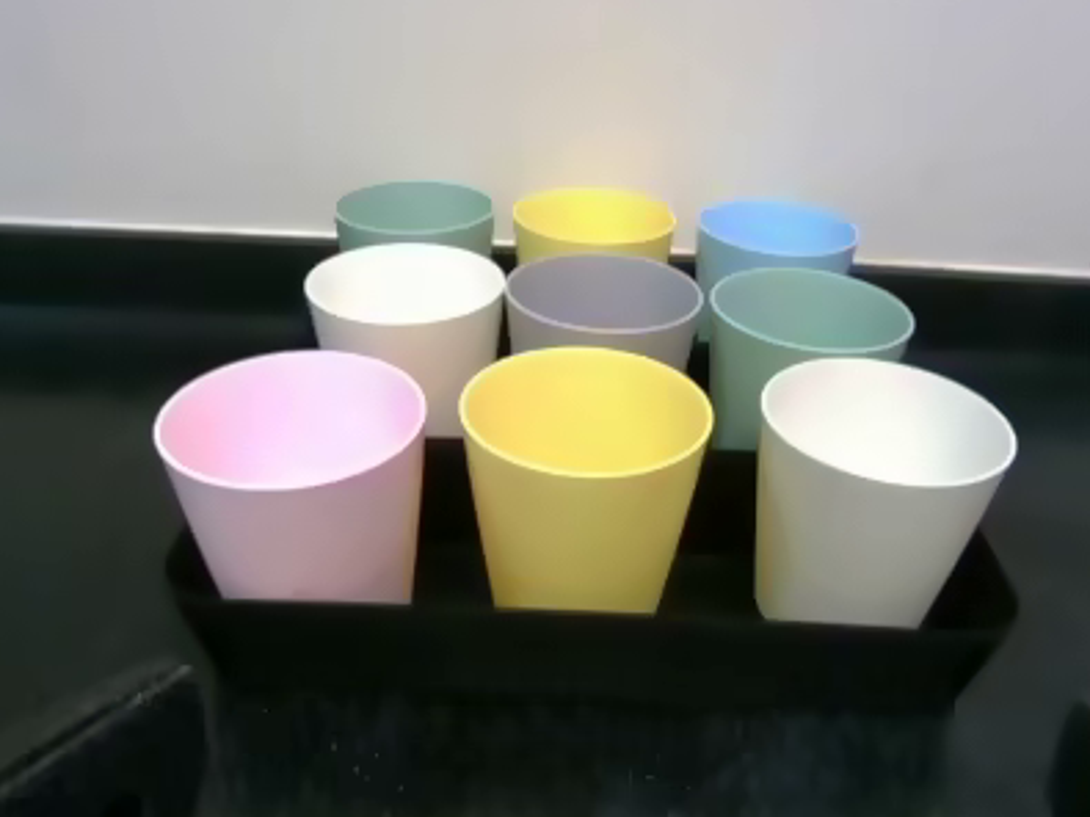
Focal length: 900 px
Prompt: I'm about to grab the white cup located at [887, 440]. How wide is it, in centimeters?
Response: Roughly 6.9 centimeters.

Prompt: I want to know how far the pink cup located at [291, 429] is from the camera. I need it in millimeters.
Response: Roughly 298 millimeters.

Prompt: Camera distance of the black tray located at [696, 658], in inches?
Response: It's about 11.1 inches away.

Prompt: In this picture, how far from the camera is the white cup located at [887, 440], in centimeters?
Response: Maybe 32.3 centimeters.

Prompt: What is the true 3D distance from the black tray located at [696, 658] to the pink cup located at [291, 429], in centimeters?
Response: About 15.3 centimeters, straight-line.

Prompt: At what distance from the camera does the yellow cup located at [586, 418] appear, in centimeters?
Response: Around 31.1 centimeters.

